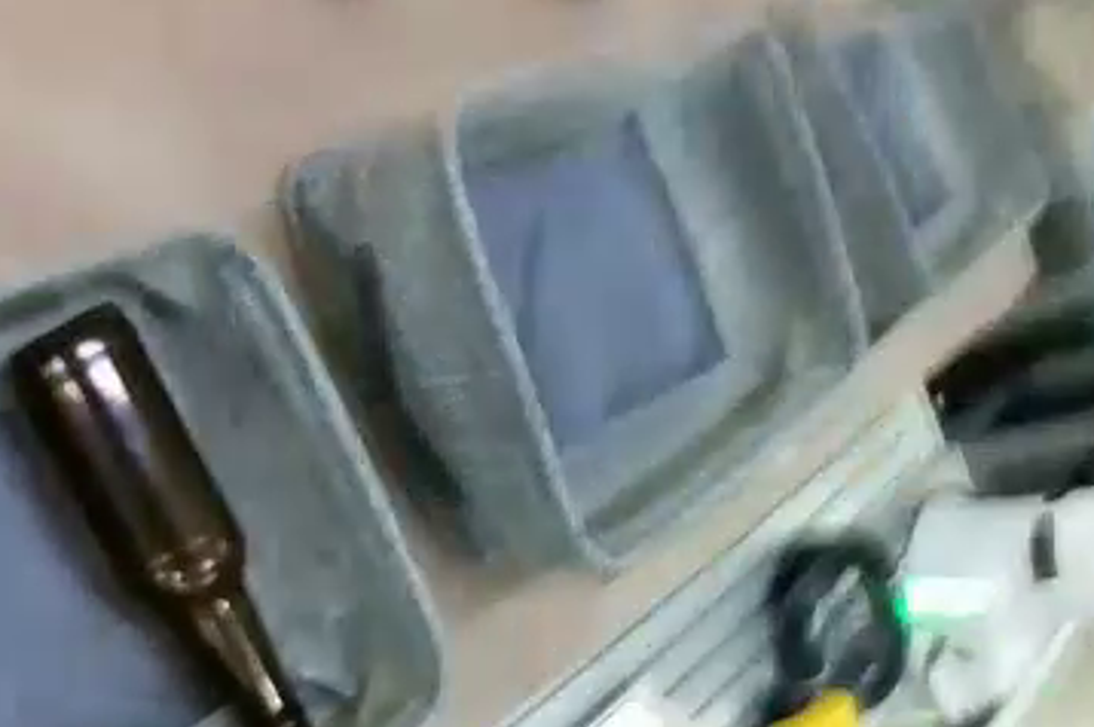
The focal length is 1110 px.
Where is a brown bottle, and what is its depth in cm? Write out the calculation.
Position in the image: (96, 401)
Endpoints: (118, 567), (226, 510)
Size in the image = sqrt((226 - 118)^2 + (567 - 510)^2) = 122 px
Real size: about 4.7 cm
Depth = focal length * real size / size in the image = 1110 * 4.7 / 122 = 42.8 cm
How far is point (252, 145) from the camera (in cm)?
50.7
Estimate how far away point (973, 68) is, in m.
0.807
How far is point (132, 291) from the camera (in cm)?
44.5
